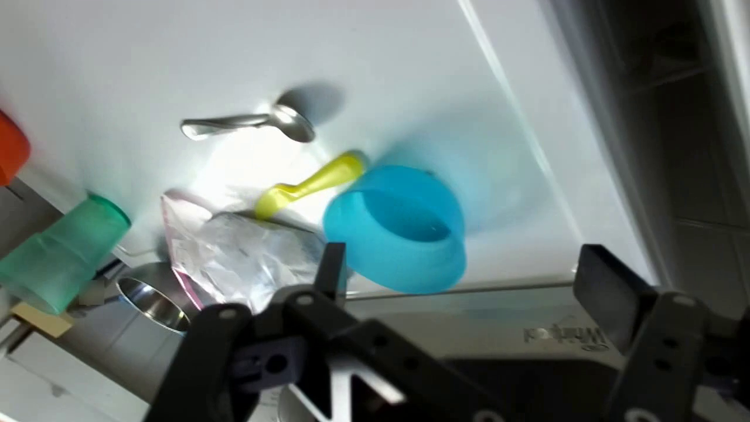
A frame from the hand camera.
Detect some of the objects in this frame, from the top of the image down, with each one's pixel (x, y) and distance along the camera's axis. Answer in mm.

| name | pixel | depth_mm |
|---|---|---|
| metal spoon | [295, 126] | 334 |
| orange plastic cup | [14, 147] | 529 |
| yellow plastic spoon | [348, 166] | 357 |
| blue plastic cup | [401, 228] | 397 |
| clear plastic bag | [232, 258] | 487 |
| green plastic cup | [50, 268] | 518 |

